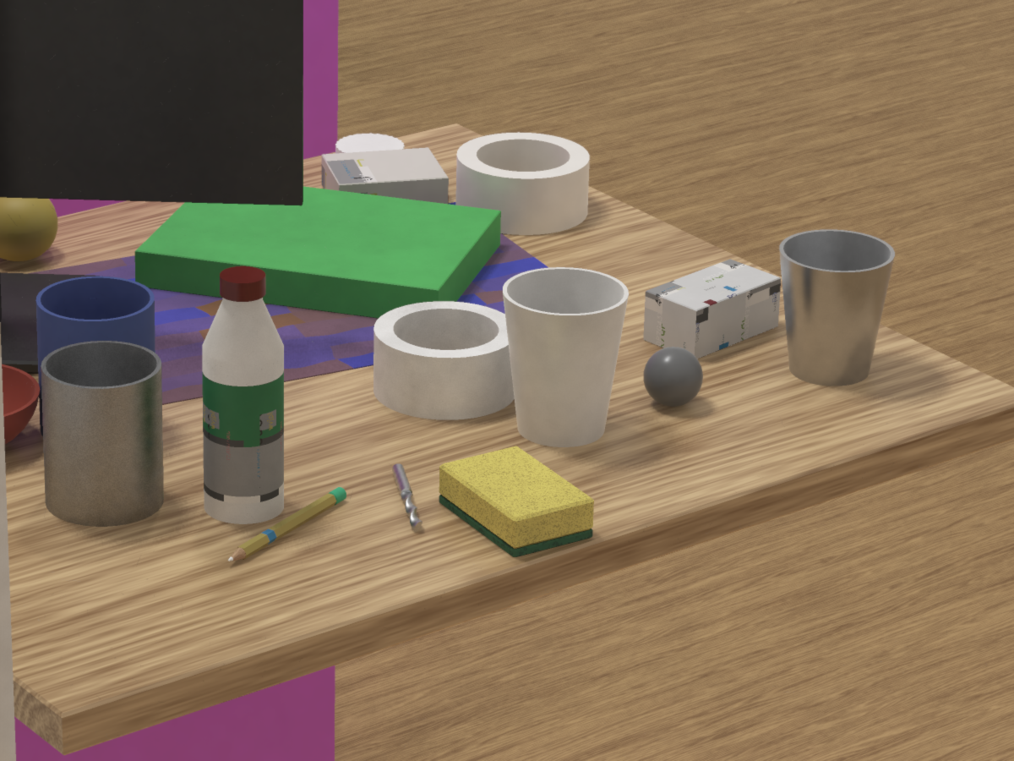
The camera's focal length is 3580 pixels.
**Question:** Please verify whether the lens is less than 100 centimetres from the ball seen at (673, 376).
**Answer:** no

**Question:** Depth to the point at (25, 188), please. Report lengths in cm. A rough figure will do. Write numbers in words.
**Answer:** two hundred sixty-two centimetres

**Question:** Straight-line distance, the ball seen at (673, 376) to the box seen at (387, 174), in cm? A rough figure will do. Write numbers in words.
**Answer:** forty-five centimetres

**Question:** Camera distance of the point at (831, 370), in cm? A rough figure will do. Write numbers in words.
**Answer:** two hundred sixty-one centimetres

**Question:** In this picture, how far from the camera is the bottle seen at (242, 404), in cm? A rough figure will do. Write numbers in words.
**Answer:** two hundred thirty-five centimetres

